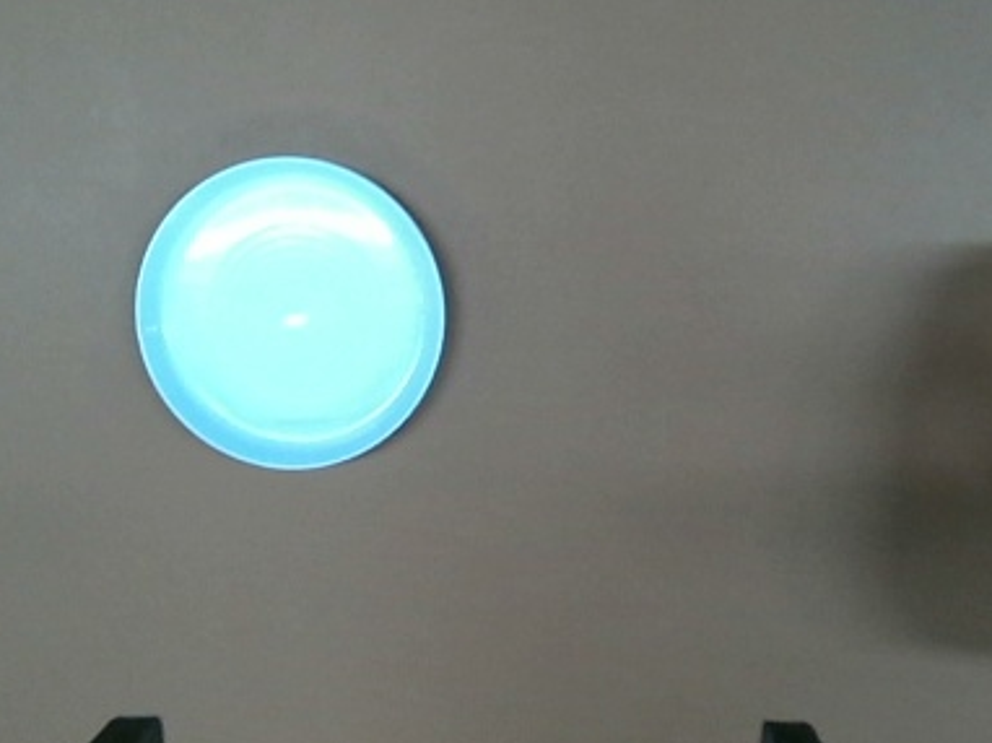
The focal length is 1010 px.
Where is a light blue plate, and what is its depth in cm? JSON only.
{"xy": [289, 289], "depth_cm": 61.0}
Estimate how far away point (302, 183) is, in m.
0.597
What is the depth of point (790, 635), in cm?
63.9
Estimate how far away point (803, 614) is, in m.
0.637
